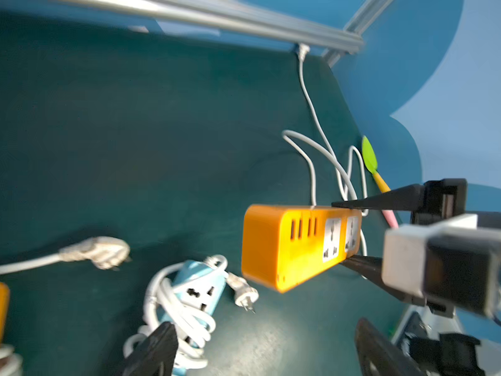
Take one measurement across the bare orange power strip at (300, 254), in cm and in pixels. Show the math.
Real span ≈ 5.1 cm
Endpoints: (300, 283), (302, 206)
Span in the image = √((302 - 300)² + (283 - 206)²) = 77 px
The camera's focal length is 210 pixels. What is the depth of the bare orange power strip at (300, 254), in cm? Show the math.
Depth = focal length · real span / span in the image = 210 · 5.1 / 77 = 13.9 cm
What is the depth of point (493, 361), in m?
0.359
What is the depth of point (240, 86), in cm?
42.8
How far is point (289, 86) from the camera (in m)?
0.513
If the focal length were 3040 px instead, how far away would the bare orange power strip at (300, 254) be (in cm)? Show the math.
Depth = focal length · real span / span in the image = 3040 · 5.1 / 77 = 201.4 cm
